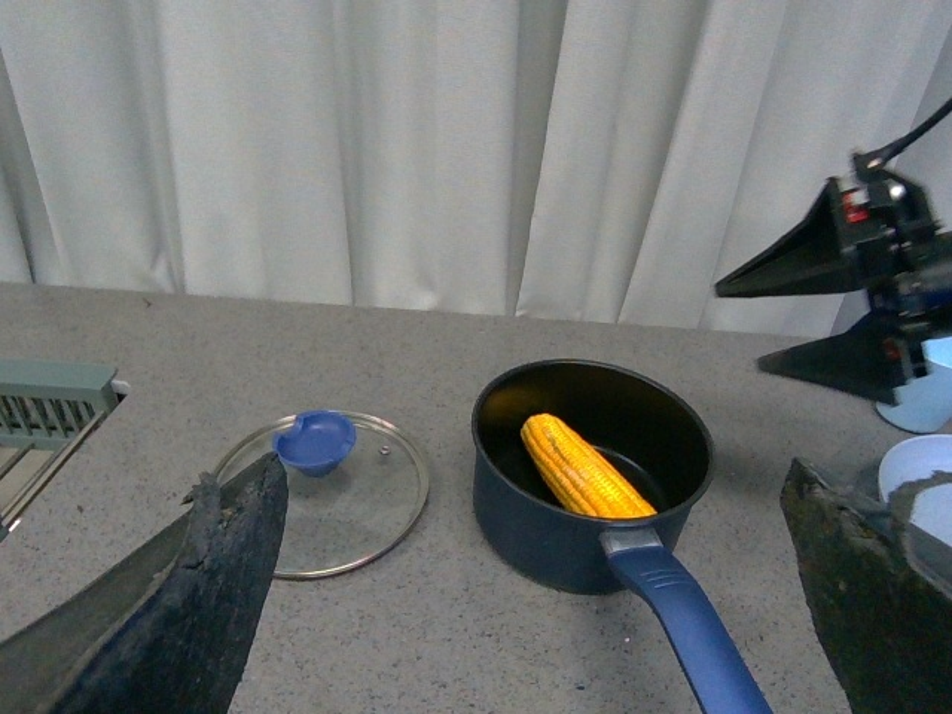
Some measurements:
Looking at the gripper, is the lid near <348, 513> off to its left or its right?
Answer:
Left.
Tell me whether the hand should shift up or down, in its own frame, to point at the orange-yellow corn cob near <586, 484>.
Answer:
Down.
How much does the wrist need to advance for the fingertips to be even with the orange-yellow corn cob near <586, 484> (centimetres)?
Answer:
24 centimetres.
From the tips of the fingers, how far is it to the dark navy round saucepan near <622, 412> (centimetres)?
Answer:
40 centimetres.
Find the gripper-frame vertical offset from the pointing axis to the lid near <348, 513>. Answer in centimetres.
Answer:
Down: 25 centimetres.
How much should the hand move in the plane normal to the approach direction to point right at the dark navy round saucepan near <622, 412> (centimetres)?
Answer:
Right: 11 centimetres and down: 21 centimetres.
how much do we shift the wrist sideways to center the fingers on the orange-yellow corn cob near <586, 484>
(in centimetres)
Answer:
Right: 7 centimetres.
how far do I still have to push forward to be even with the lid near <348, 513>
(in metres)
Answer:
0.26 metres.
